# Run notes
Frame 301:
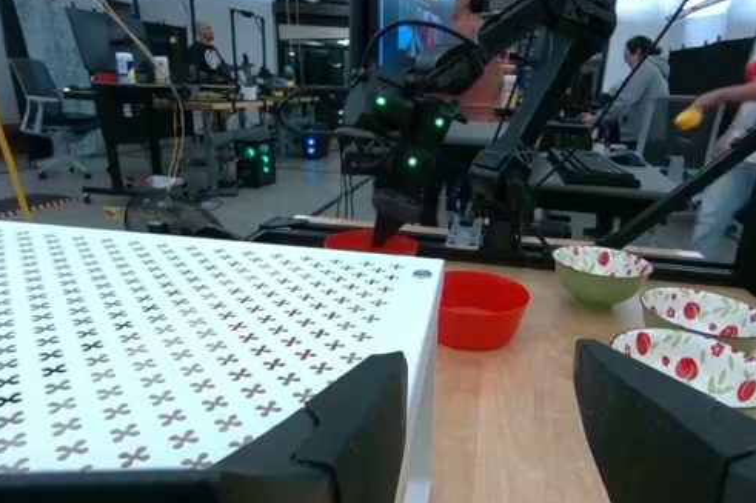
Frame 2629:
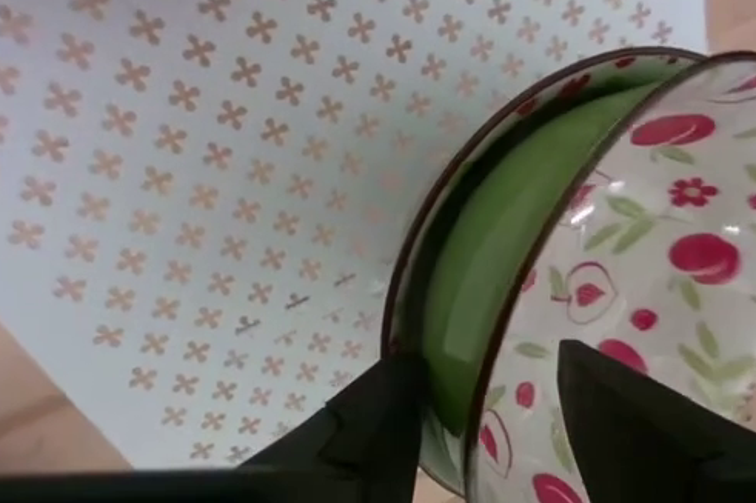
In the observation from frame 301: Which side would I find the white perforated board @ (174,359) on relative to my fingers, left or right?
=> Left.
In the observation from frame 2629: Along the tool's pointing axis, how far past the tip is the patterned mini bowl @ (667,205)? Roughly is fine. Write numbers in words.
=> Four centimetres.
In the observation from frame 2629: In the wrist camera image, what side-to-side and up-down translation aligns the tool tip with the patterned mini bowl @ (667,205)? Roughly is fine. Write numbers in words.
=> Right: five centimetres; up: two centimetres.
